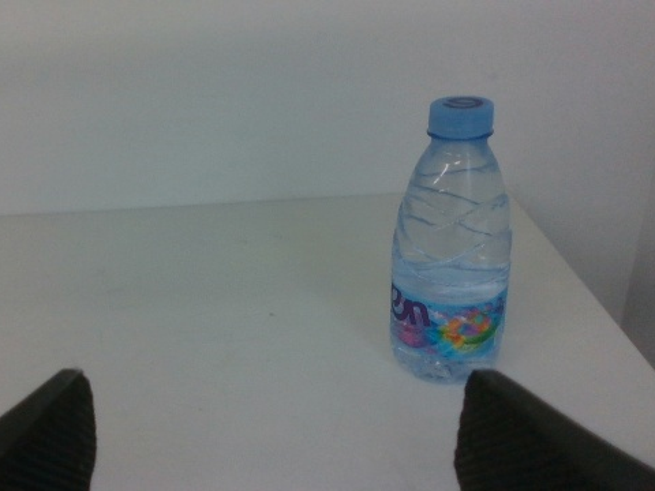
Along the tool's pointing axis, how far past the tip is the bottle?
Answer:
around 217 millimetres
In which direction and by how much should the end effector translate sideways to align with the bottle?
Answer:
right: 106 millimetres
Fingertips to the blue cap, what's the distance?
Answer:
around 241 millimetres
